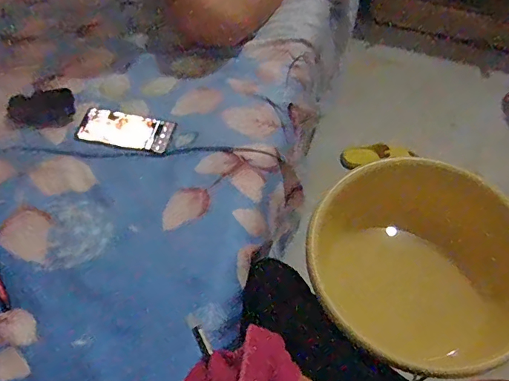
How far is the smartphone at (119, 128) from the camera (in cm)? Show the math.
Edges: (79, 124), (170, 141)
Actual size across the view ≈ 16.3 cm
Size in pixels = √((170 - 79)² + (141 - 124)²) = 93 px
Focal length ≈ 440 px
Distance = focal length × actual size / size in pixels = 440 × 16.3 / 93 = 77.1 cm
